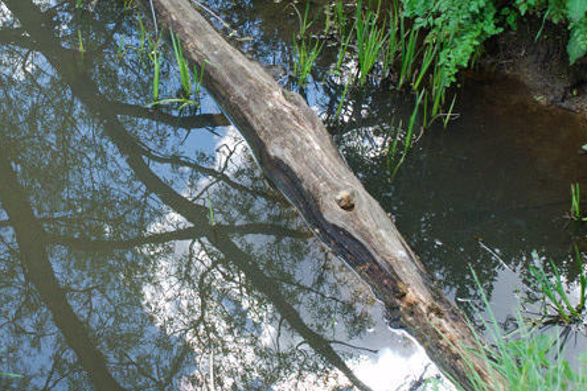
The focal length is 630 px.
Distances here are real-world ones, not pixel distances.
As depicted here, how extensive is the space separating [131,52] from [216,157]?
1.37 metres

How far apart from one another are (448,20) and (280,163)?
1.58 m

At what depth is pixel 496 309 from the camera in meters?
3.04

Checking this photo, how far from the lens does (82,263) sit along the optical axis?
328 cm

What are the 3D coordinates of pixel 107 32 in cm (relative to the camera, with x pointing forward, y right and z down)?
(507, -148, -130)

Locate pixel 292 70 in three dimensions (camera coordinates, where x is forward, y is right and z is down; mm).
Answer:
(4702, -5, -921)

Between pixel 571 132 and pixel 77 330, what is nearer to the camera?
pixel 77 330

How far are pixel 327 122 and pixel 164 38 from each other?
4.58 ft

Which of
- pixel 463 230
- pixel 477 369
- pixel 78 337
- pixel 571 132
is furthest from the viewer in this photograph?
pixel 571 132

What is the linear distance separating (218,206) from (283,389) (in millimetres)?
1339

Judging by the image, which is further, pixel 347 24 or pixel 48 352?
pixel 347 24

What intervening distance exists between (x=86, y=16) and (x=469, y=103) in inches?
123

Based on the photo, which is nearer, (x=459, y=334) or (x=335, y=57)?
(x=459, y=334)

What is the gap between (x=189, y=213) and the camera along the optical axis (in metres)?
3.69

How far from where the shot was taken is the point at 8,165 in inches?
151

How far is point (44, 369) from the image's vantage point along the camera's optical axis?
8.94ft

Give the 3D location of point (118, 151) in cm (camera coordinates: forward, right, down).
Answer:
(409, -113, -28)

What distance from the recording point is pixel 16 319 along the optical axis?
9.68 ft

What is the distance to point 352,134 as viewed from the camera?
4.26 meters

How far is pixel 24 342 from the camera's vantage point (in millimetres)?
2845

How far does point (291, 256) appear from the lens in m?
3.38

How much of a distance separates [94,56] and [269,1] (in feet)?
4.97

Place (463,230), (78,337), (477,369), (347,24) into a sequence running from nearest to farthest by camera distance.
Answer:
1. (477,369)
2. (78,337)
3. (463,230)
4. (347,24)
